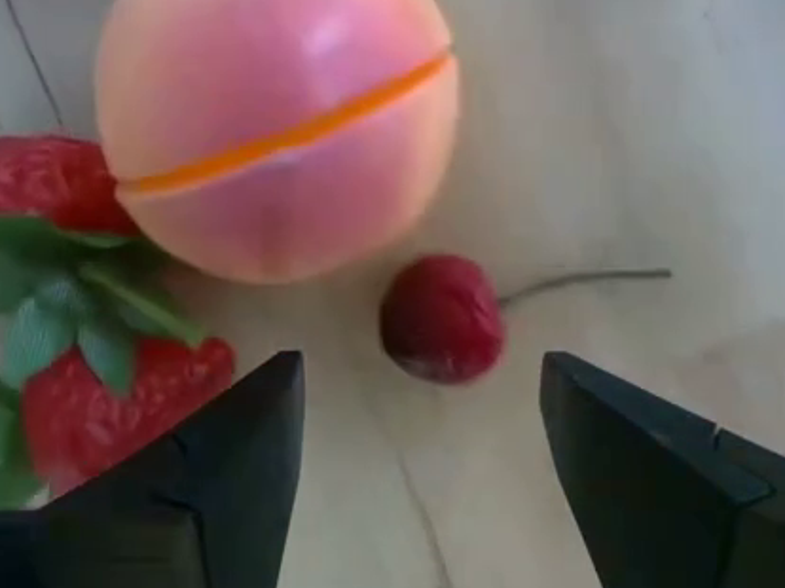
Q: If the photo were cut vertically halfway between the small dark-red cherry @ (444, 319) and the peach ball @ (273, 103), would the small dark-red cherry @ (444, 319) be on the right or left piece?
A: right
Q: Relative to the small dark-red cherry @ (444, 319), does the peach ball @ (273, 103) belong to the foreground or the background of the shot?
A: the foreground
Q: Which way would a fan aimed from the small dark-red cherry @ (444, 319) at the peach ball @ (273, 103) push the air, right or left as seen by the camera?
A: left
Q: If someone wrongly assumed the small dark-red cherry @ (444, 319) and the peach ball @ (273, 103) were equally far from the camera, would they underestimate or overestimate how big the small dark-red cherry @ (444, 319) is compared with the peach ball @ (273, 103)?
A: underestimate
